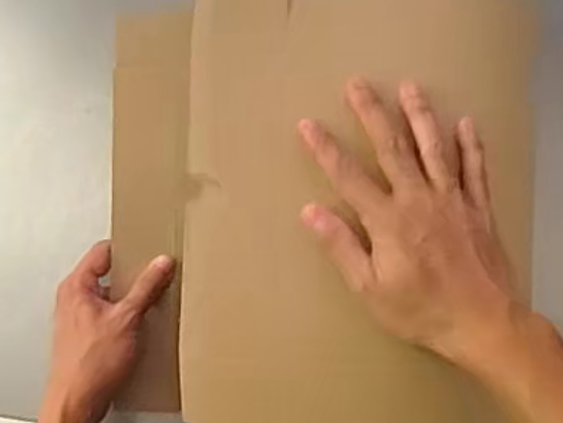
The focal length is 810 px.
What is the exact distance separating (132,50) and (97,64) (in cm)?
5.0

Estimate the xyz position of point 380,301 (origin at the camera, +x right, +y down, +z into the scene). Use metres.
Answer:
(0.060, 0.055, 0.512)

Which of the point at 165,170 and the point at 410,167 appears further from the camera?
the point at 165,170

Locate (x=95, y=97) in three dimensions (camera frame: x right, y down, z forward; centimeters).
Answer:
(-15.3, -9.4, 66.5)

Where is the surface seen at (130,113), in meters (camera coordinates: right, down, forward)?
(-0.120, -0.078, 0.638)

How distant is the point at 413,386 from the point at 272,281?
112mm

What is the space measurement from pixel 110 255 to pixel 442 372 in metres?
0.262

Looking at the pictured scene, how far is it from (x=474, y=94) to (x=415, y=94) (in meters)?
0.049

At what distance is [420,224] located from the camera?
53.5 cm

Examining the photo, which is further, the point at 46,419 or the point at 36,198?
the point at 36,198

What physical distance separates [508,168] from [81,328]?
32.2 cm

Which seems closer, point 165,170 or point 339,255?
point 339,255

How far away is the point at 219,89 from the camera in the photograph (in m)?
0.559

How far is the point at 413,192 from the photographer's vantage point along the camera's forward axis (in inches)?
21.51

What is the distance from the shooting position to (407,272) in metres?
0.515

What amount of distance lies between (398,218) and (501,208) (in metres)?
0.100

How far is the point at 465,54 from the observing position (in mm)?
589

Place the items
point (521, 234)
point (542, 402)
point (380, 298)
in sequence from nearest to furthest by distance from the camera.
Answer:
point (542, 402)
point (380, 298)
point (521, 234)

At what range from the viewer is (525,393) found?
0.470 meters

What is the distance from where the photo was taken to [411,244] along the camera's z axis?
0.527 m

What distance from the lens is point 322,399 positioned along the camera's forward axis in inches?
21.21

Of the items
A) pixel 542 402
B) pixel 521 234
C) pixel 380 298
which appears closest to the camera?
pixel 542 402

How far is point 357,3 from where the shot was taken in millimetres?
578
